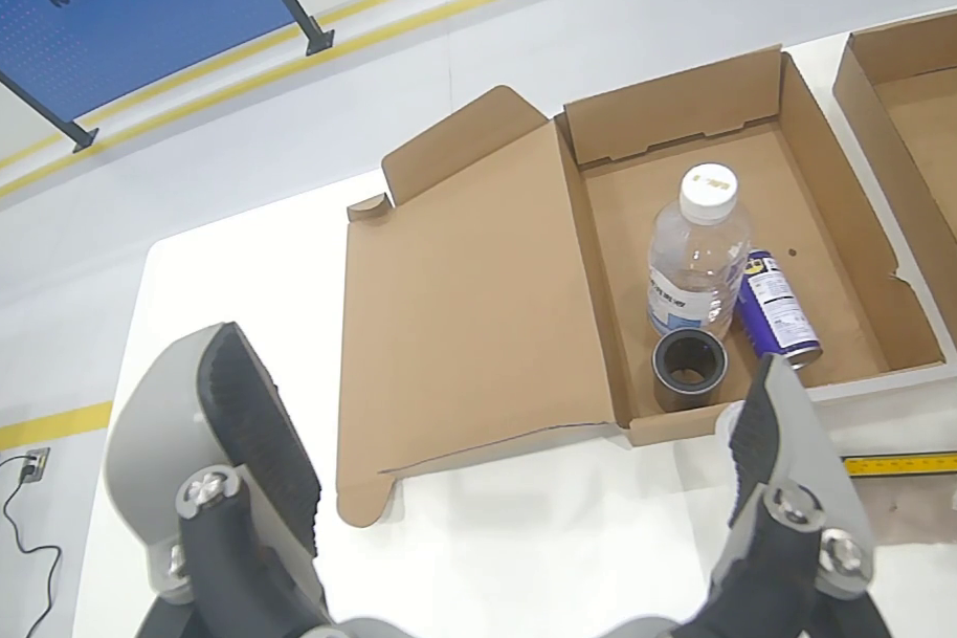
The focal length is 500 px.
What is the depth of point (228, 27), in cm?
226.4
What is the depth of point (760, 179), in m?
0.470
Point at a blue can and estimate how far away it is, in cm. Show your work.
Pixel: (779, 305)
Edge pixels: (743, 327), (796, 298)
Apparent size = √((796 - 743)² + (327 - 298)²) = 60 px
Physical size ≈ 4.3 cm
Depth = focal length · physical size / apparent size = 500 · 4.3 / 60 = 35.8 cm
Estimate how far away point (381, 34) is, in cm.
220.6
